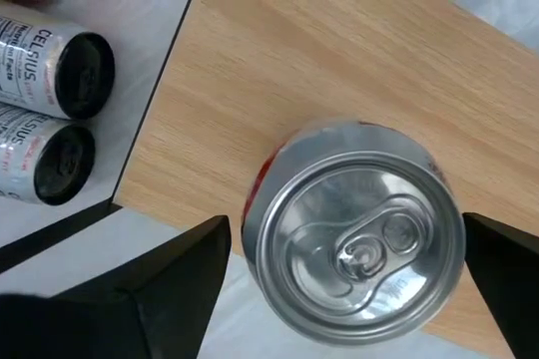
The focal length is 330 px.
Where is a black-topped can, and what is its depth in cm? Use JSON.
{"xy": [54, 61], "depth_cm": 16.9}
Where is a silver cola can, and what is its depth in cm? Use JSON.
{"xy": [353, 230], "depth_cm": 9.0}
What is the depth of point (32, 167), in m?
0.180
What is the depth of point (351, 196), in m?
0.089
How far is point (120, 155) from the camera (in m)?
0.232
